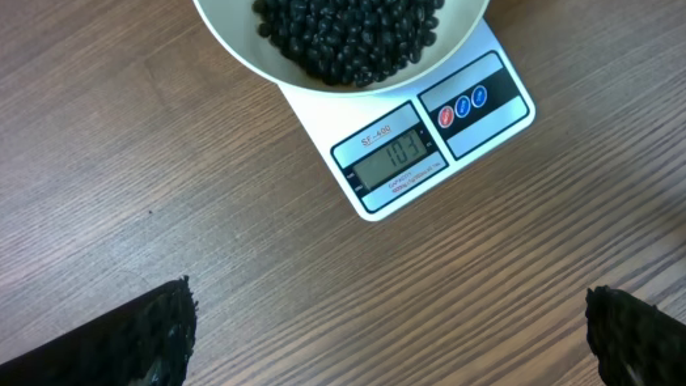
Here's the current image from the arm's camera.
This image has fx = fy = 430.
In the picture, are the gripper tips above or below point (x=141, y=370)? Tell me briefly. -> In the picture, the gripper tips are above point (x=141, y=370).
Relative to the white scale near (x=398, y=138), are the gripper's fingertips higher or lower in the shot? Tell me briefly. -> In the shot, the gripper's fingertips appear lower than the white scale near (x=398, y=138).
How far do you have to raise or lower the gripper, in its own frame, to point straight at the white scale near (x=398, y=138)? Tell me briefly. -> The gripper should go 5.0 centimetres down.
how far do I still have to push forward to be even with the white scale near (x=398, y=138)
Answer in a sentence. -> The forward distance from the fingertips along the tool axis to the white scale near (x=398, y=138) is 20.9 centimetres.
